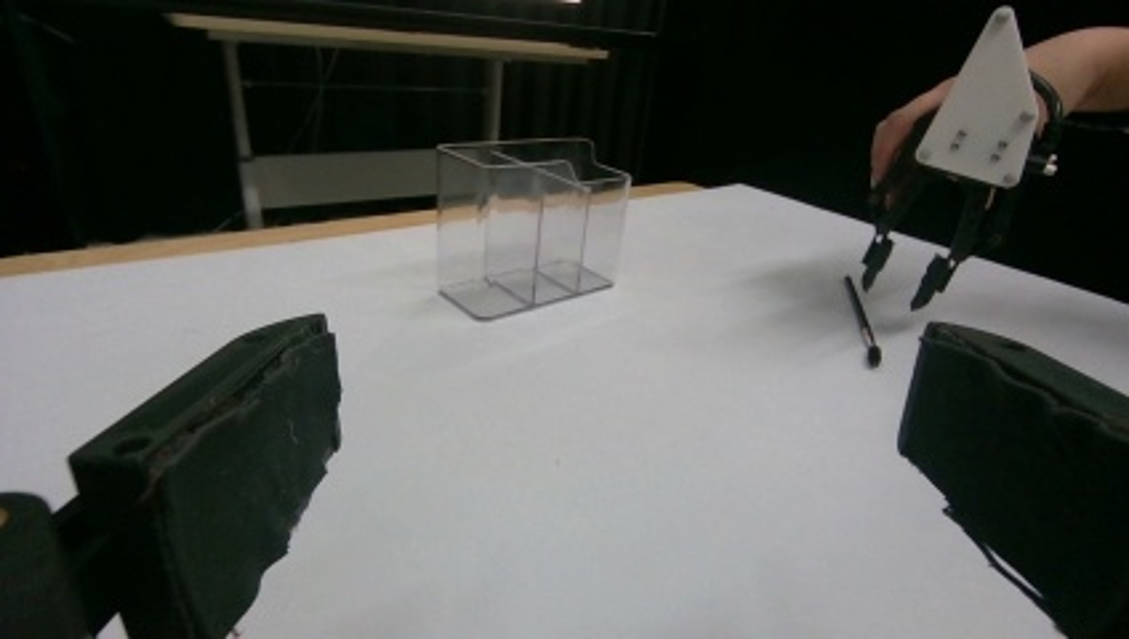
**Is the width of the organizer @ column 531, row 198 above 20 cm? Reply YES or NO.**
NO

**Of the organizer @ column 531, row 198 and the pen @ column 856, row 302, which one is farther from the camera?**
the pen

